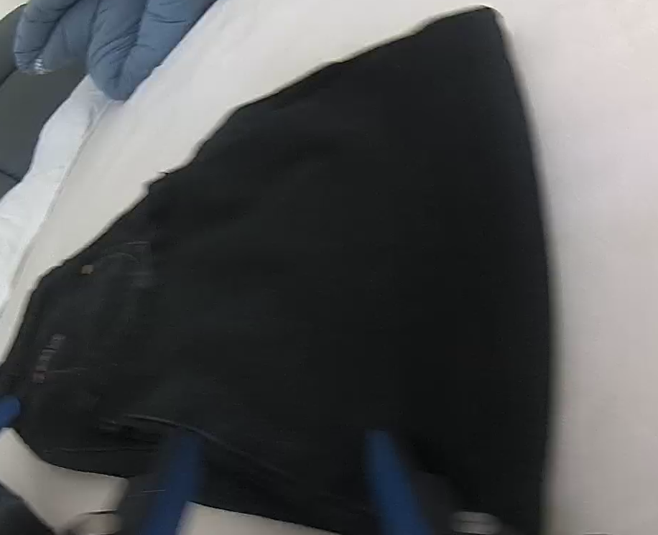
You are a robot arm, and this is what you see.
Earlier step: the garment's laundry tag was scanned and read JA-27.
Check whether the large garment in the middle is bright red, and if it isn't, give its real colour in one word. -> Black
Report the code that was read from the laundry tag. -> JA-27
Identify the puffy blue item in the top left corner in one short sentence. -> It is a quilted blanket or duvet.
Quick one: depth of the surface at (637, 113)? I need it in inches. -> 6.2 in
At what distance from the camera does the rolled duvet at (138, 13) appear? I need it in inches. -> 38.2 in
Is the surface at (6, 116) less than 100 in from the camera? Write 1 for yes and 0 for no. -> 1
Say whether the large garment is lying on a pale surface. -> Yes, it is.
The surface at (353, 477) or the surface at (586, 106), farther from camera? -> The surface at (586, 106)
